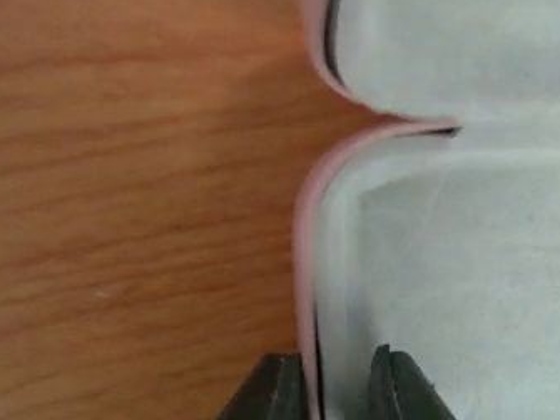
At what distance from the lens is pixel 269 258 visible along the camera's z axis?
0.101 m

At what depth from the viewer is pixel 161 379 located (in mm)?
101

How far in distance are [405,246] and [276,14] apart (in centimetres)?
4.0

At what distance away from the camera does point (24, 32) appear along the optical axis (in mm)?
93

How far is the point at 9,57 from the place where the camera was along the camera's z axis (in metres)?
0.094

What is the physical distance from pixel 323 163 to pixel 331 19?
2.1cm

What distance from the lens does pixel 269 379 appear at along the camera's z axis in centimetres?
8.2

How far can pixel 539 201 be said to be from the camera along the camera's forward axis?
0.332ft

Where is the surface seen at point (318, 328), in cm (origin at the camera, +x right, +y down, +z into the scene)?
(0.6, 1.7, 9.7)

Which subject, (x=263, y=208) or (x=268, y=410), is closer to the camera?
(x=268, y=410)

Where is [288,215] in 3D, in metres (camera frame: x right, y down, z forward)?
(0.001, 0.001, 0.100)

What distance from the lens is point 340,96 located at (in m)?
0.099

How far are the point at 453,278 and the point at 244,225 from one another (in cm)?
3.3

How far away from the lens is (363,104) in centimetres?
9.9

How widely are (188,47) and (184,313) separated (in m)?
0.039

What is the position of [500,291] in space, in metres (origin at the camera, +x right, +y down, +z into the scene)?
(0.035, 0.013, 0.103)

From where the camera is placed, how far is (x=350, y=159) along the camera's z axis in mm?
95

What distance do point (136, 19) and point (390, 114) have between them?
4.0 centimetres

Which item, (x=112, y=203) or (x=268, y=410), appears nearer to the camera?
(x=268, y=410)

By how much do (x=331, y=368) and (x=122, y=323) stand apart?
3.3 centimetres
